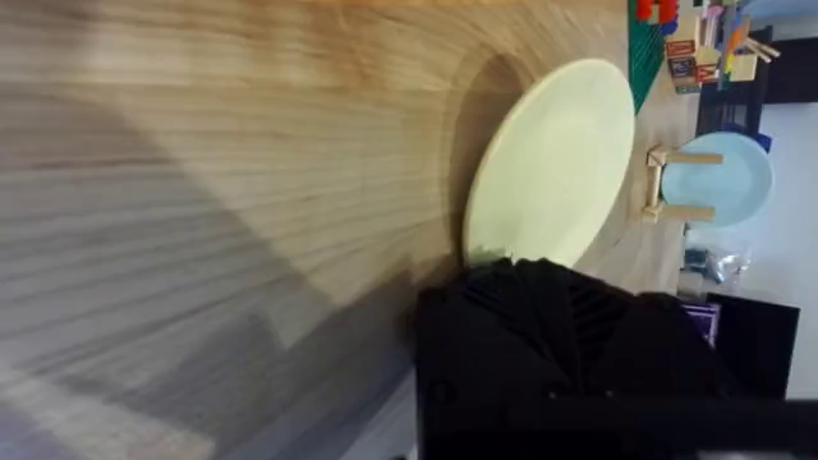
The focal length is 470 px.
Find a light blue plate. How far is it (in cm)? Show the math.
Position in the image: (729, 185)
Edge pixels: (683, 145), (755, 213)
Apparent size = √((755 − 683)² + (213 − 145)²) = 99 px
Real size ≈ 11.4 cm
Depth = focal length × real size ÷ apparent size = 470 × 11.4 ÷ 99 = 54.1 cm
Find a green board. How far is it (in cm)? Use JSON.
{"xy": [646, 42], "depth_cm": 43.0}
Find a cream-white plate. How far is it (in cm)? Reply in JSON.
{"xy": [552, 170], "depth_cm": 20.0}
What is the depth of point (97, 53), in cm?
7.9
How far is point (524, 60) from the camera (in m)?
0.223
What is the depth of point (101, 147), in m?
0.081
